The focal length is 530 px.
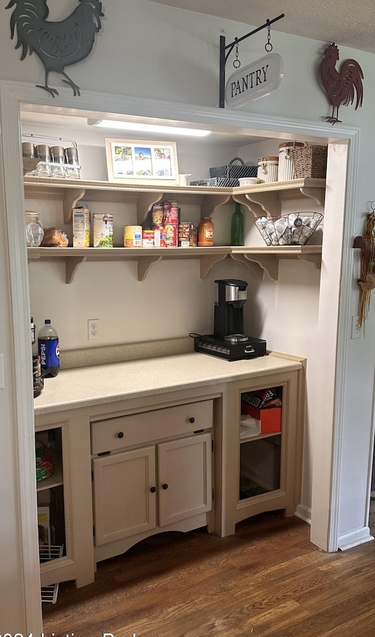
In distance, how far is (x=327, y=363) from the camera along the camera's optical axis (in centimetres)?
263

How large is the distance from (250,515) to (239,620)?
75 centimetres

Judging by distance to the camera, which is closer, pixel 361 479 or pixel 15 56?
pixel 15 56

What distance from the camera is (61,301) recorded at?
279cm

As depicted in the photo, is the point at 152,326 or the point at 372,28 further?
the point at 152,326

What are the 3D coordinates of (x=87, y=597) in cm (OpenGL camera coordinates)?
(-44, -123, -232)

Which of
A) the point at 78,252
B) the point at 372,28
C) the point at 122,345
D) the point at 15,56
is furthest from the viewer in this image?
the point at 122,345

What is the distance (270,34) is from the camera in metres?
2.12

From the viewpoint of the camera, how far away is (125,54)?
1.83 m

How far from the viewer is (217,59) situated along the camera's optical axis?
2.02 metres

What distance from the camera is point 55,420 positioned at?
2227 millimetres

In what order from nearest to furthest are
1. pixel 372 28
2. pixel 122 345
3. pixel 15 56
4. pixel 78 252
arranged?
pixel 15 56, pixel 372 28, pixel 78 252, pixel 122 345

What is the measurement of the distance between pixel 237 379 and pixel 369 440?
30.5 inches

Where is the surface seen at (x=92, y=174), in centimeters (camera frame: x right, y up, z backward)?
(-50, 76, -280)

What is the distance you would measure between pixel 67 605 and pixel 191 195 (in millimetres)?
2201

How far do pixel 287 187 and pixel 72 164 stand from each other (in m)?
1.07

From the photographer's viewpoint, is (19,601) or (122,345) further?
(122,345)

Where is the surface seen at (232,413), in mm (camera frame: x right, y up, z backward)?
(230, -492, -2743)

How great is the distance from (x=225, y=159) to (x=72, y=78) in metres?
1.69

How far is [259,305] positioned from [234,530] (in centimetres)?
132

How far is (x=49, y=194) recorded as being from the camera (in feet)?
8.70

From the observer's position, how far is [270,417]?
291cm

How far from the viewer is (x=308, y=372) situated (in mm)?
2946
